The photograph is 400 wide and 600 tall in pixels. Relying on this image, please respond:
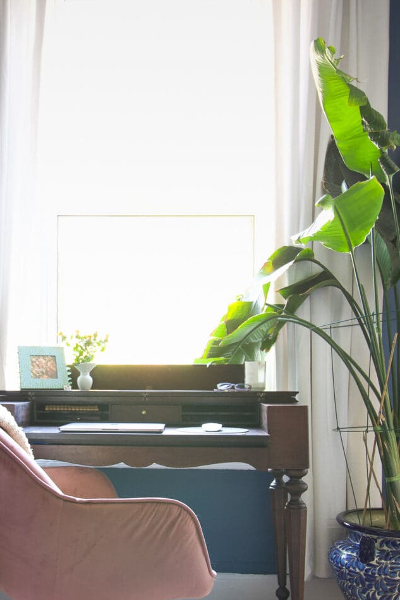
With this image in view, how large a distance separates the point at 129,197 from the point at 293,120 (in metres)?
0.74

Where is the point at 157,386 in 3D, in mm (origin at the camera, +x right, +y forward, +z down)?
(-170, 2637, 350)

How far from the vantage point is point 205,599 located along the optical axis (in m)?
2.58

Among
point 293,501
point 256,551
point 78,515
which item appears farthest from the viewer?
point 256,551

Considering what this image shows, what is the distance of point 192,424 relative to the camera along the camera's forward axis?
229cm

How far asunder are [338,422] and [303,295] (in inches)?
20.0

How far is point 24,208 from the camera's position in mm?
2677

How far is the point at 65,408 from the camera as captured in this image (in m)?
2.31

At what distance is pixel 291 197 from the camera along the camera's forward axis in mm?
2673

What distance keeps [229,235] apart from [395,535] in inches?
54.8

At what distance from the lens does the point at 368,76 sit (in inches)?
108

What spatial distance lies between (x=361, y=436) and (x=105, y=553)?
148 cm

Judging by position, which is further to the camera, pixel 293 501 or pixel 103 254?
pixel 103 254

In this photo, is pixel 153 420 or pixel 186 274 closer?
pixel 153 420

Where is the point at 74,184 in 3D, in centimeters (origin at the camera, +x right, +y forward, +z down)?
(-54, 290, -50)

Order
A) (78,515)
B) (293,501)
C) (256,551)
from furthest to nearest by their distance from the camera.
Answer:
(256,551), (293,501), (78,515)

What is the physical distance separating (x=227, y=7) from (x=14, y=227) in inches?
52.1

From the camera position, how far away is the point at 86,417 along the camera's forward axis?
231 cm

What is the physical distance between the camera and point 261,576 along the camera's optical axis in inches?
103

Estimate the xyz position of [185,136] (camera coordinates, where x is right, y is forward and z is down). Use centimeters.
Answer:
(-7, 294, -70)

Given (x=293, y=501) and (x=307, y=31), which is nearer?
(x=293, y=501)

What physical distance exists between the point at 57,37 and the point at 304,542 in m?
2.30

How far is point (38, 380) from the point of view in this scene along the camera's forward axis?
242 centimetres
